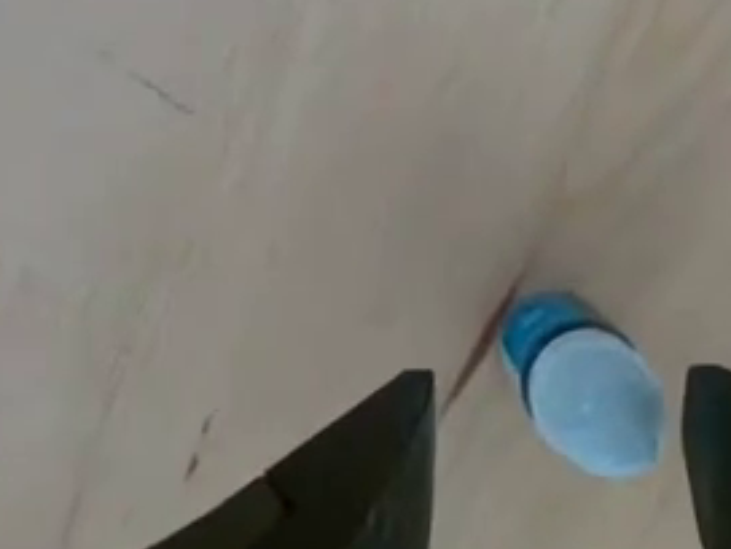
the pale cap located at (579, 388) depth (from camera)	10.5 cm
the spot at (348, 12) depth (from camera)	13.8 cm
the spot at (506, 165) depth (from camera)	14.2 cm
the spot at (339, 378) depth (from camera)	15.0 cm
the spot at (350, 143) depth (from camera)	14.2 cm
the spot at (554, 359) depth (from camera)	10.9 cm
